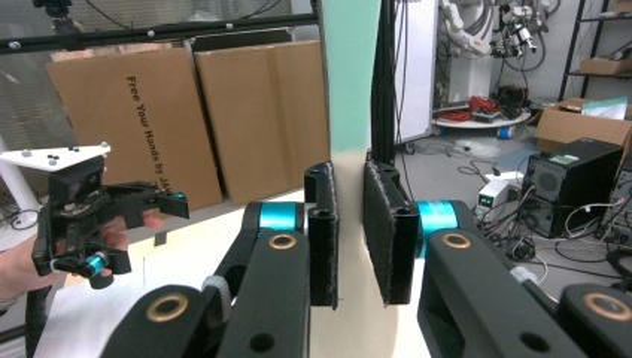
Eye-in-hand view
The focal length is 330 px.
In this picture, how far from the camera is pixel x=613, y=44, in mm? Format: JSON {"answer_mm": 2473}
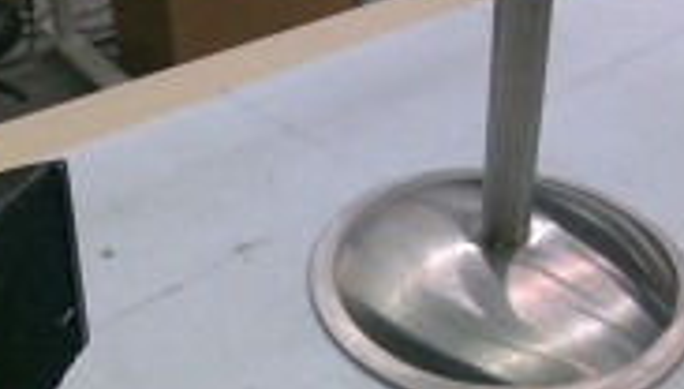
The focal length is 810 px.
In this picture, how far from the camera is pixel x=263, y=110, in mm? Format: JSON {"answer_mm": 450}
